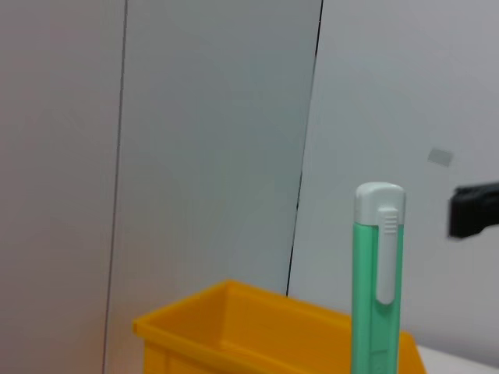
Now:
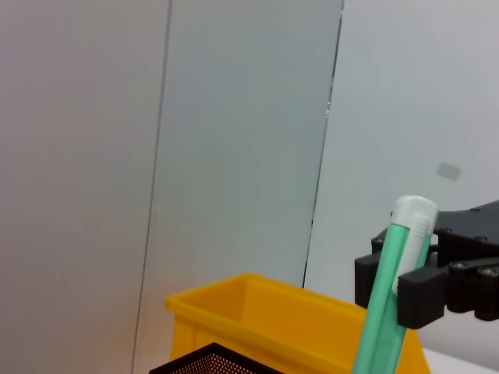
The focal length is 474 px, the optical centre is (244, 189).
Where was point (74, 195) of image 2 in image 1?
[15, 210]
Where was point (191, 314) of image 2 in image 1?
[162, 340]
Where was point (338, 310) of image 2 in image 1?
[330, 321]
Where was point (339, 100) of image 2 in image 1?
[321, 84]
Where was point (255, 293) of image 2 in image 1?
[237, 303]
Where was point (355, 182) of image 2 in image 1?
[340, 172]
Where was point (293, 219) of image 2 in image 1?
[276, 214]
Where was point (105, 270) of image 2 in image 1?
[61, 292]
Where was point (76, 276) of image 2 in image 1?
[24, 304]
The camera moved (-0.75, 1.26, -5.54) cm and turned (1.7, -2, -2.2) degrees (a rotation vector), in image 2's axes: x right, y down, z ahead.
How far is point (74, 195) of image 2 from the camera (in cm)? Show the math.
Same point in image 1: (15, 210)
Lens distortion: small
With the camera's turn undone = (15, 210) rotated by (-1.7, 2, 2.2) degrees = (34, 215)
Disparity in x = 34 − 74 = -40 px
Pixels from centre = 34 − 244 = -210 px
Depth = (focal length × move right − pixels from centre × move ahead) ÷ disparity = (474 × (-0.75) − (-210) × (-5.54)) ÷ (-40) = (-355.5 − 1163.4) ÷ (-40) = -1518.9 ÷ (-40) = 38.0 cm
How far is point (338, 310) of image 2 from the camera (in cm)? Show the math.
Same point in image 1: (330, 321)
Lens distortion: small
With the camera's turn undone = (330, 321) rotated by (-1.7, 2, 2.2) degrees = (343, 341)
Disparity in y = 341 − 310 = 31 px
Pixels from centre = 341 − 189 = 152 px
Depth = (focal length × move down − pixels from centre × move ahead) ÷ disparity = (474 × 1.26 − 152 × (-5.54)) ÷ 31 = (597.24 − (-842.08)) ÷ 31 = 1439.32 ÷ 31 = 46.4 cm
